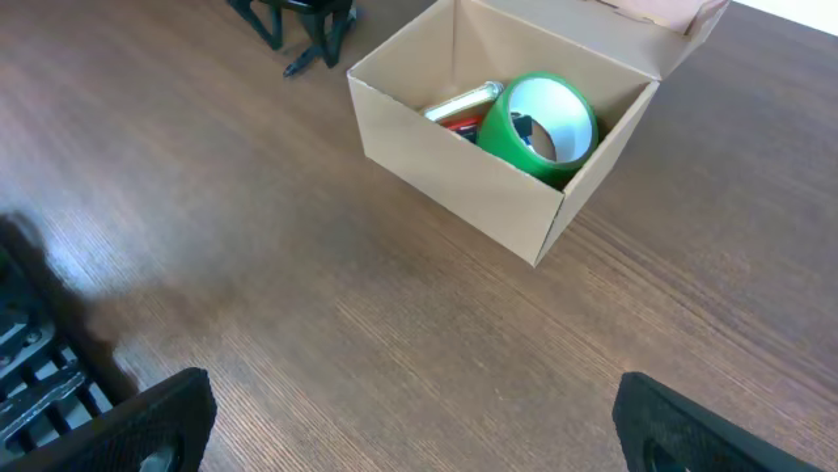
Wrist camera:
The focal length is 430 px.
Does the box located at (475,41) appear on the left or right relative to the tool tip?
Right.
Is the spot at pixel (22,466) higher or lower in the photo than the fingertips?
Lower.
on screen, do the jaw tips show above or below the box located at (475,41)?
Below.
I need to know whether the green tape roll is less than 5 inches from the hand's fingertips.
No.
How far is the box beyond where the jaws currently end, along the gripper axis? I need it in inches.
Approx. 14 inches.
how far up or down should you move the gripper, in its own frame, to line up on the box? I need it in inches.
3 inches up.
